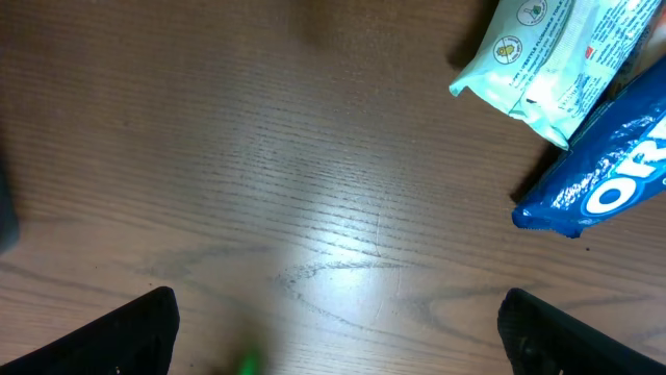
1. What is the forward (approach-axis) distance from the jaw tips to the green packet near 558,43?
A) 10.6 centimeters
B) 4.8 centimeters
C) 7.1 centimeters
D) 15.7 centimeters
A) 10.6 centimeters
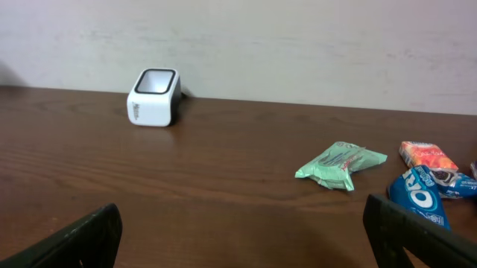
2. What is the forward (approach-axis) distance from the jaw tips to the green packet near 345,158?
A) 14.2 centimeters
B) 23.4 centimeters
B) 23.4 centimeters
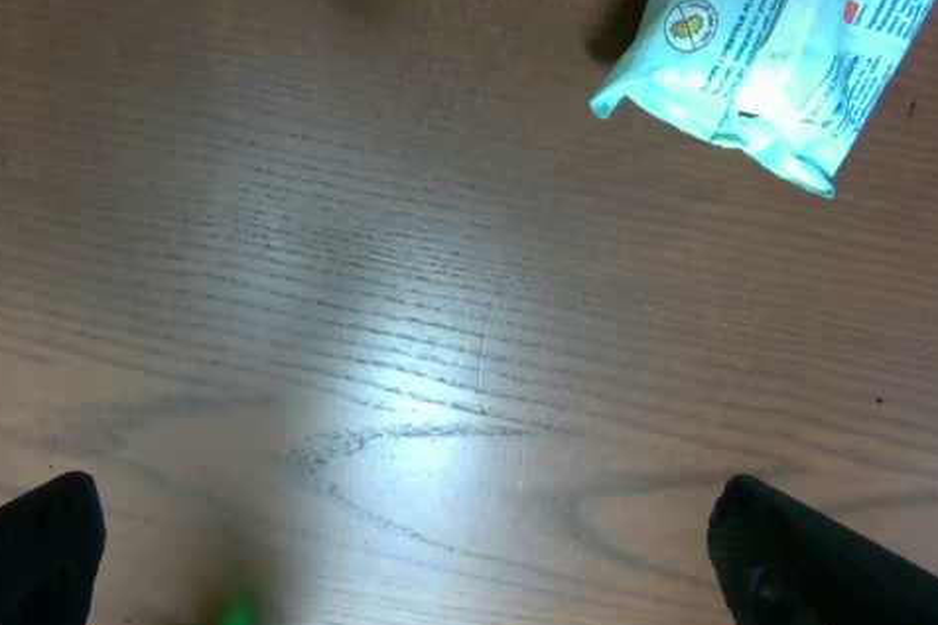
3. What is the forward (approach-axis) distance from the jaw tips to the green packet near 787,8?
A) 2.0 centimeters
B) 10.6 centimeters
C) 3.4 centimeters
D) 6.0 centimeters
B) 10.6 centimeters
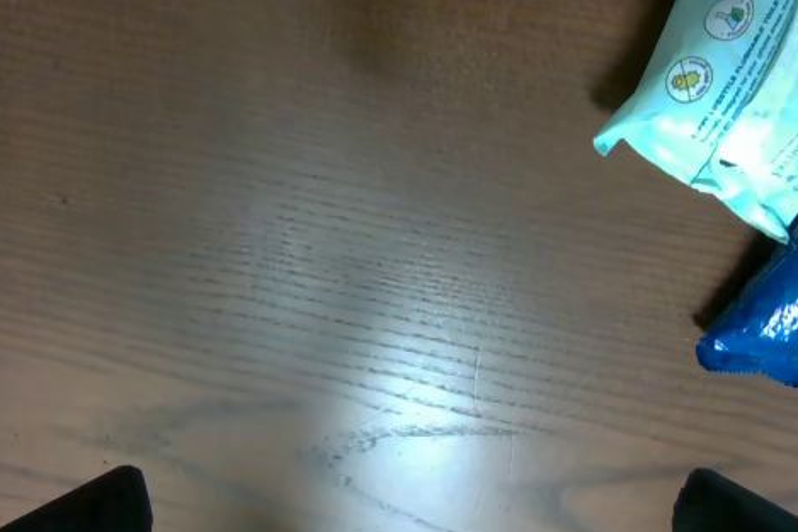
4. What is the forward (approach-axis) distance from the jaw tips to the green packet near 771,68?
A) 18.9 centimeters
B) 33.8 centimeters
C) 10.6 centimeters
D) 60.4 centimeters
C) 10.6 centimeters
